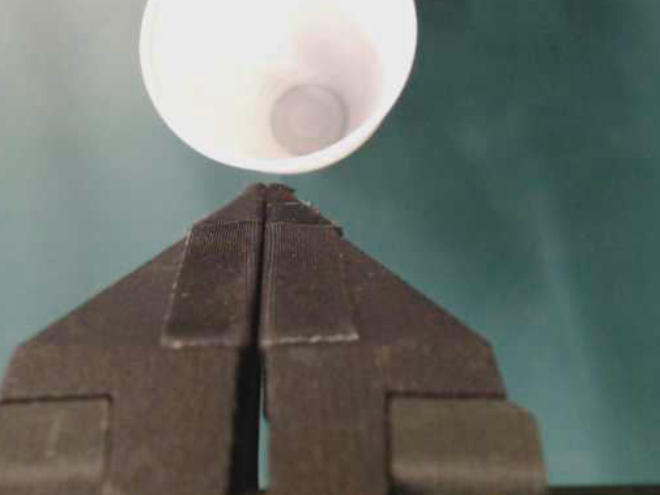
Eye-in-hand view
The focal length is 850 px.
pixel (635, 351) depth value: 11in
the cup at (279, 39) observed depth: 11in
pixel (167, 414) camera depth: 3in
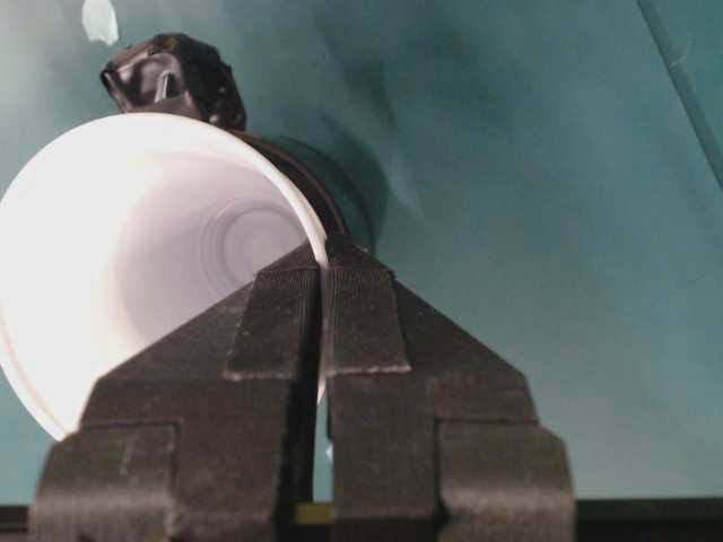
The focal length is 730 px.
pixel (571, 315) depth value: 10in
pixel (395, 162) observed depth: 10in
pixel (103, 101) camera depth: 10in
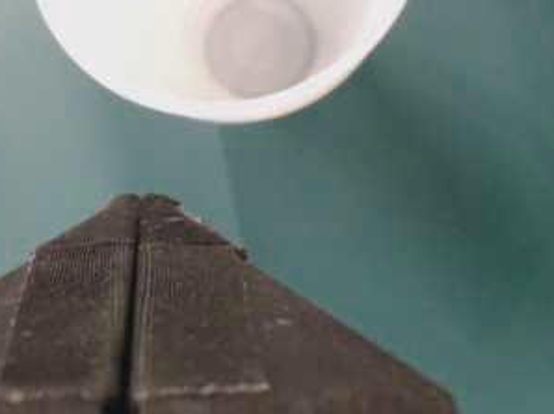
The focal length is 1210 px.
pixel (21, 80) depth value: 12in
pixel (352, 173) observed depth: 12in
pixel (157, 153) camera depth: 12in
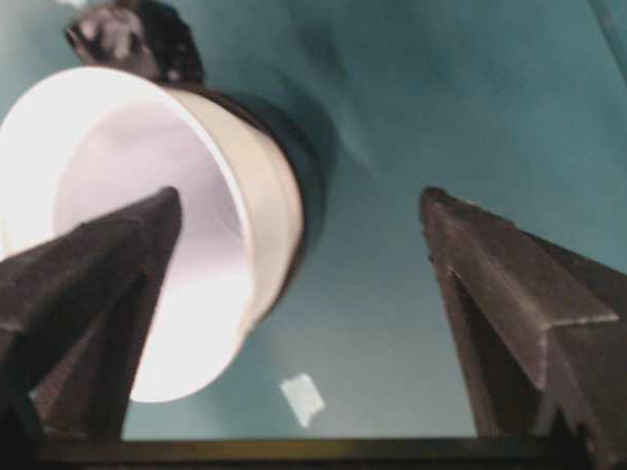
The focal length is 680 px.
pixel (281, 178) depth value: 7in
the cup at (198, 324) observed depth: 8in
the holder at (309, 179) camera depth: 8in
